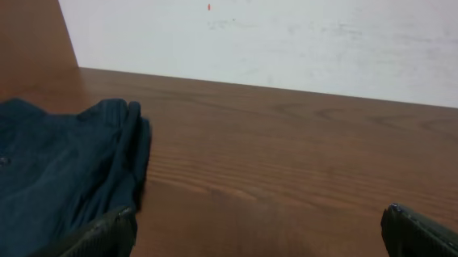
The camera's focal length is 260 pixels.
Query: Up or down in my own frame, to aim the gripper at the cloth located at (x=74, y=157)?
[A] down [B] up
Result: A
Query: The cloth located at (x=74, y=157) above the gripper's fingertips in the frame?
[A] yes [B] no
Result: A
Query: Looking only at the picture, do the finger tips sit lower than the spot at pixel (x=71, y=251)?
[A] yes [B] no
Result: B
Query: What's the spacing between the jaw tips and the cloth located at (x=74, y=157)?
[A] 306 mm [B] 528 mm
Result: A
